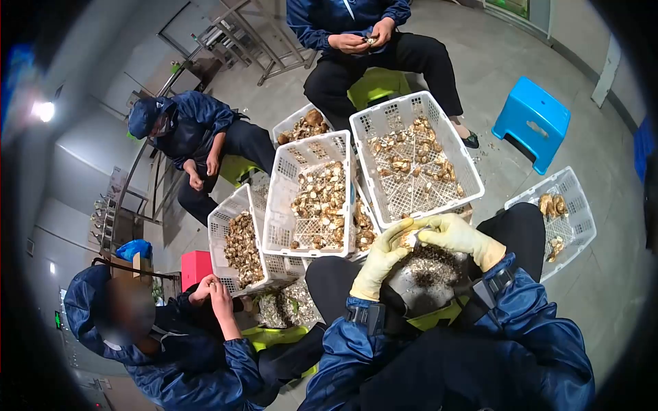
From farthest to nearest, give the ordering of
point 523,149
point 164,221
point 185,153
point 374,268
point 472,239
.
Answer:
point 164,221 → point 185,153 → point 523,149 → point 374,268 → point 472,239

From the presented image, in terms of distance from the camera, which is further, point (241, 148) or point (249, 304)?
point (249, 304)

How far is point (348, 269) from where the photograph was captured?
1.782 ft

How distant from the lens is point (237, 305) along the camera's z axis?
96.1 cm

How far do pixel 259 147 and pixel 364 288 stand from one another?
82.7 centimetres

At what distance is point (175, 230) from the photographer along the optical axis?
202.6cm

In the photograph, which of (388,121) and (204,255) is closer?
(388,121)

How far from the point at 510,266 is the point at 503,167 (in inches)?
30.10

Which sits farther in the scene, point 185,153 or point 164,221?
point 164,221

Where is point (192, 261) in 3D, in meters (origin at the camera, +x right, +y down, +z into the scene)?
(-0.953, 0.377, 1.073)

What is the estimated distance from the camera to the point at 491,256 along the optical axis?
1.020 feet

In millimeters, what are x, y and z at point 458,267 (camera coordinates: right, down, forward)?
(506, 276, 763)

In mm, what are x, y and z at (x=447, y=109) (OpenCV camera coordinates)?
(477, -419, 784)

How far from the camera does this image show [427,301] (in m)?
0.769

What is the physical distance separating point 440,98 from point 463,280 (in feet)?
2.600

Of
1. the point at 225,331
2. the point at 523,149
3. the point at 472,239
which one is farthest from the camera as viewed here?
the point at 523,149

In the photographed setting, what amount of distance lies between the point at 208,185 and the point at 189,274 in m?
0.608

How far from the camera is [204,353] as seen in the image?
406 mm

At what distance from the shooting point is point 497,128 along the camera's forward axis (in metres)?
0.824

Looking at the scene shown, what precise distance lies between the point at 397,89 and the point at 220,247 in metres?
1.365

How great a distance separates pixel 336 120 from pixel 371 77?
0.407 meters

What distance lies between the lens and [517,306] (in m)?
0.248

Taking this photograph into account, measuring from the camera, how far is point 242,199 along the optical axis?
3.287 feet
